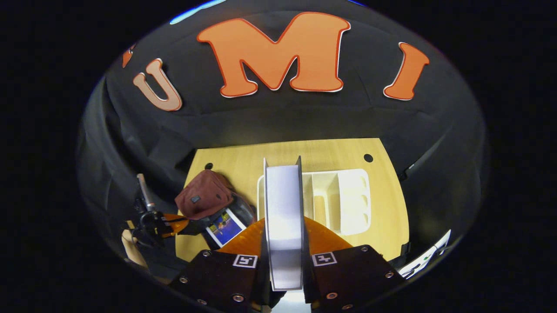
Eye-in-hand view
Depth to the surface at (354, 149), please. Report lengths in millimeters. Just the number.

653

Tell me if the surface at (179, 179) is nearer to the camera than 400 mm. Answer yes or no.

No.

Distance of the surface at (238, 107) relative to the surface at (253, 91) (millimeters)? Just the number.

98

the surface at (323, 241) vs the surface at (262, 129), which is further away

surface at (262, 129)

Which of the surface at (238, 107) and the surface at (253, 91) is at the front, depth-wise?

surface at (253, 91)

